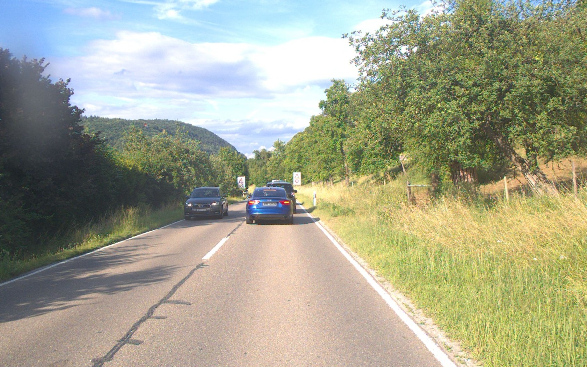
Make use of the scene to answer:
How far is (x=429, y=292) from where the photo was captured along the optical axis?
22.7 ft

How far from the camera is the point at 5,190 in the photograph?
721 inches

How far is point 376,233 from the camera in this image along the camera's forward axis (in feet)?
46.6

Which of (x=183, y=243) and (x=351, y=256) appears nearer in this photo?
(x=351, y=256)

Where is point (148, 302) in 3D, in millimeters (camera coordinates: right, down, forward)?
(-1839, 1446, 6803)

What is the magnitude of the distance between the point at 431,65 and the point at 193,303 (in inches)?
353

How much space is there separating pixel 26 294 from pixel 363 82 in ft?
34.7

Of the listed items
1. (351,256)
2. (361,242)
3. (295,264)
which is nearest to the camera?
(295,264)

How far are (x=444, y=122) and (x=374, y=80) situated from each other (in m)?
3.43

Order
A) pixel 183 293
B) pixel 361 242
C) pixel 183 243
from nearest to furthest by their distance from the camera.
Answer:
pixel 183 293, pixel 361 242, pixel 183 243

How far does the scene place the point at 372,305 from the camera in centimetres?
681

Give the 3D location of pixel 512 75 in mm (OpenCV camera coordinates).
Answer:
(5303, -2494, 12801)

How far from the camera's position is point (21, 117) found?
17.5 metres

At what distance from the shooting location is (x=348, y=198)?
103 ft

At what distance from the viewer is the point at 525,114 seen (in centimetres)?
1313

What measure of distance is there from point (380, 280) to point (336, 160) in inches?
1649

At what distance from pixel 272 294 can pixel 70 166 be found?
15.2 meters

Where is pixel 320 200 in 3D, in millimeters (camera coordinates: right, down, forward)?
(1780, 1074, 35510)

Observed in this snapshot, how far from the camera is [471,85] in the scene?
1311 centimetres

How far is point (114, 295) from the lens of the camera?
24.1 feet

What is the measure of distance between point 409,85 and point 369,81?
1.14 meters

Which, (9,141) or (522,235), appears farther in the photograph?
(9,141)

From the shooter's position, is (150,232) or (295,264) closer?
(295,264)
